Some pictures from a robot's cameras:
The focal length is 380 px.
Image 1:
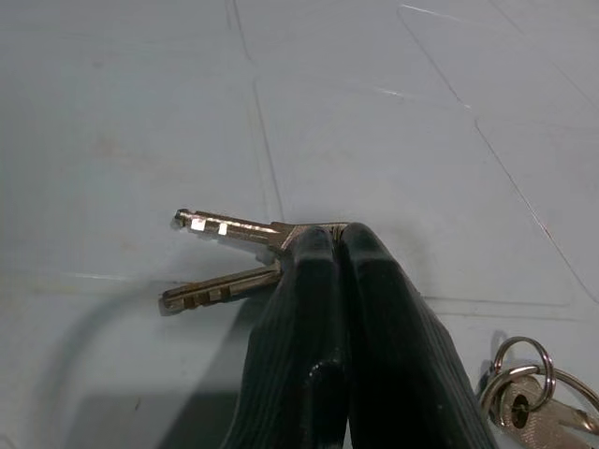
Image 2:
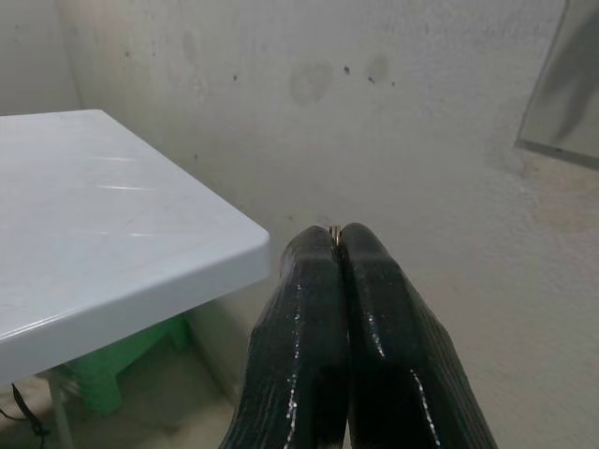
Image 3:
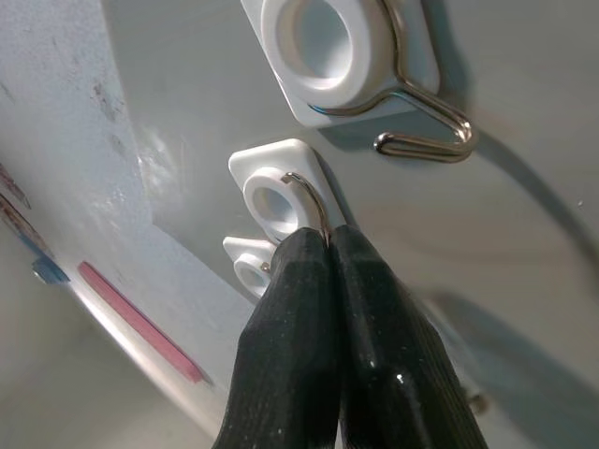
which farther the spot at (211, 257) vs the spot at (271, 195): The spot at (211, 257).
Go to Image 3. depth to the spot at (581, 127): 7 centimeters.
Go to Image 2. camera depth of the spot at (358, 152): 42 centimeters.
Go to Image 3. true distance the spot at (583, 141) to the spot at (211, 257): 20 centimeters.
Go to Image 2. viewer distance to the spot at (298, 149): 51 centimeters.
